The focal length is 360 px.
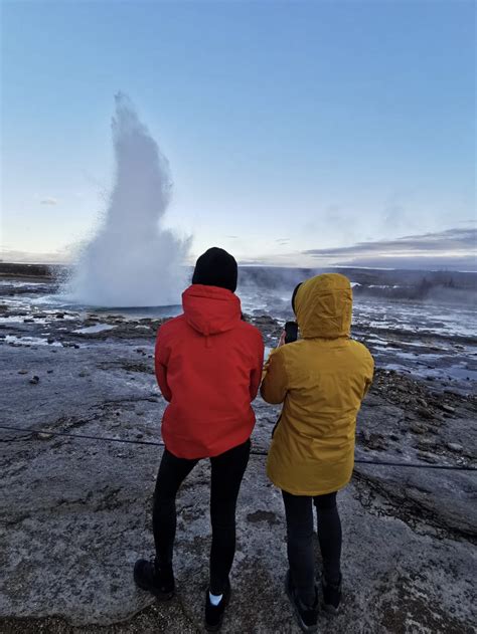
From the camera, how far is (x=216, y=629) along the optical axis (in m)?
2.12

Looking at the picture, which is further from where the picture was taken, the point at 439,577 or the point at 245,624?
the point at 439,577

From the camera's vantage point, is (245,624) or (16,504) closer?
(245,624)

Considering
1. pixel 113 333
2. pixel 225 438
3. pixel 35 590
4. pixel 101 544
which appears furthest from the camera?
pixel 113 333

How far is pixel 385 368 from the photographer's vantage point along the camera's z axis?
9.52 metres

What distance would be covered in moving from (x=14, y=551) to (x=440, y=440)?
17.0 ft

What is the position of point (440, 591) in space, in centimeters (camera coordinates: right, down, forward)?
(140, 191, 247)

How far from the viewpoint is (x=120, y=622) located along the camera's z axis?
216 centimetres

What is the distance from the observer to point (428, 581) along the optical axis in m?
2.55

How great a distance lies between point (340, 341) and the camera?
6.71ft

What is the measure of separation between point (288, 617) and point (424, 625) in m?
0.84

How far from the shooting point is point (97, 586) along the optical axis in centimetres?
239

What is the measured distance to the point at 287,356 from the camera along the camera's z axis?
2018 mm

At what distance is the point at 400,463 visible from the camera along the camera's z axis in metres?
3.97

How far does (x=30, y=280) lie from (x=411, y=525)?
5080 centimetres

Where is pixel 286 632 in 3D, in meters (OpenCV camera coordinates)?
(0.29, 1.91, 2.14)

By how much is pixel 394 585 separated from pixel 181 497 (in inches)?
72.6

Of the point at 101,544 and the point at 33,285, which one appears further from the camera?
the point at 33,285

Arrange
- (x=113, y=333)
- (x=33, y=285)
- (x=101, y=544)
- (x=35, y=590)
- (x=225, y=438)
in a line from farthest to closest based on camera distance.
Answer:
(x=33, y=285) → (x=113, y=333) → (x=101, y=544) → (x=35, y=590) → (x=225, y=438)

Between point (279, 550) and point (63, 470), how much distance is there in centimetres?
235

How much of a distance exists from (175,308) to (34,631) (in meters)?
17.8

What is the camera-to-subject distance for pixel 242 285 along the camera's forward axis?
43281 millimetres

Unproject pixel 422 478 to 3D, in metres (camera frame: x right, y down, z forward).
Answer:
(2.03, 1.79, 3.94)
